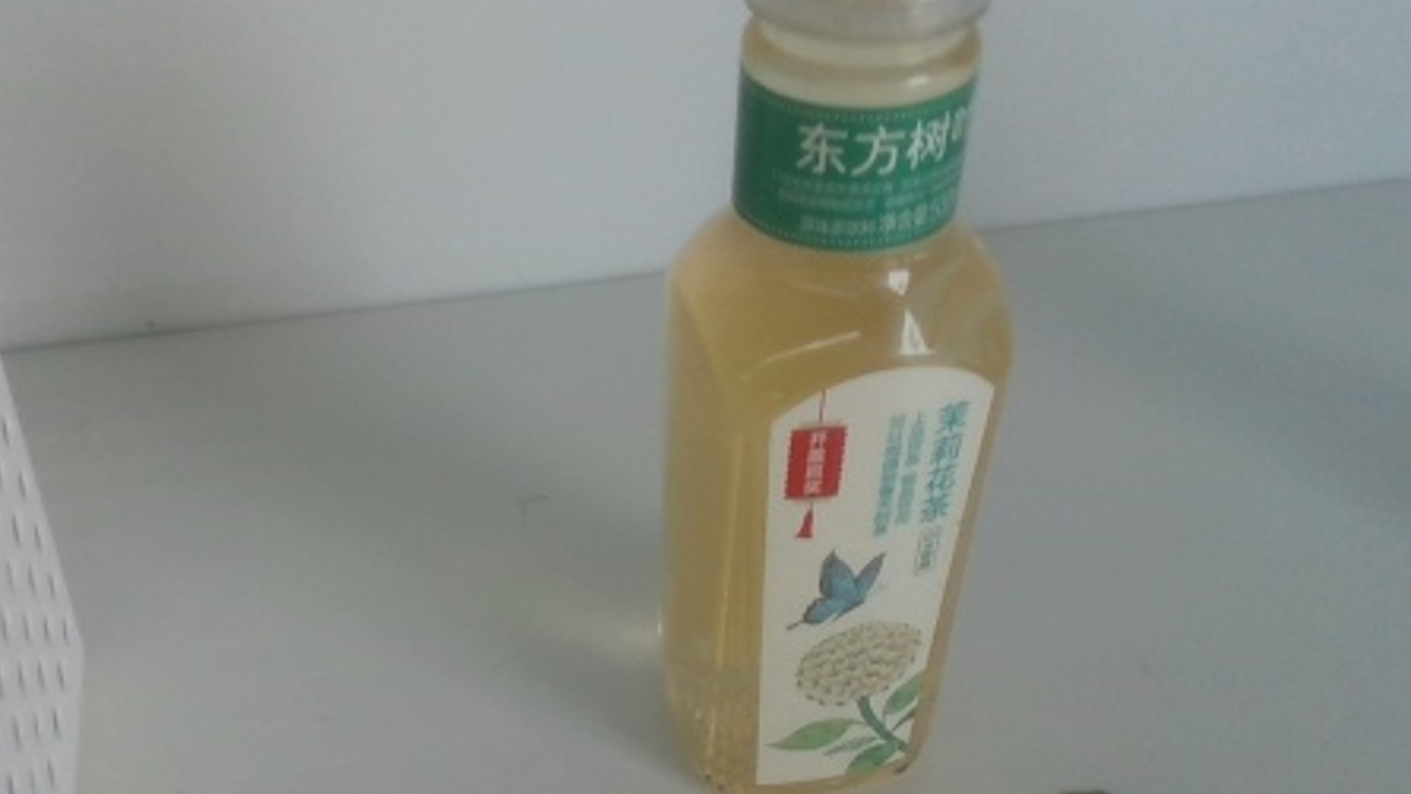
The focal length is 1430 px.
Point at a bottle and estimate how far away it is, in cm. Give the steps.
Position in the image: (836, 311)
Opposite edges: (670, 387), (1002, 393)
Size in pixels = sqrt((1002 - 670)^2 + (393 - 387)^2) = 332 px
Actual size: about 6.2 cm
Distance = focal length * actual size / size in pixels = 1430 * 6.2 / 332 = 26.7 cm
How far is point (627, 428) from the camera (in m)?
0.45
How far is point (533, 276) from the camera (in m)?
0.50
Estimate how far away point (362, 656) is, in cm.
37.8
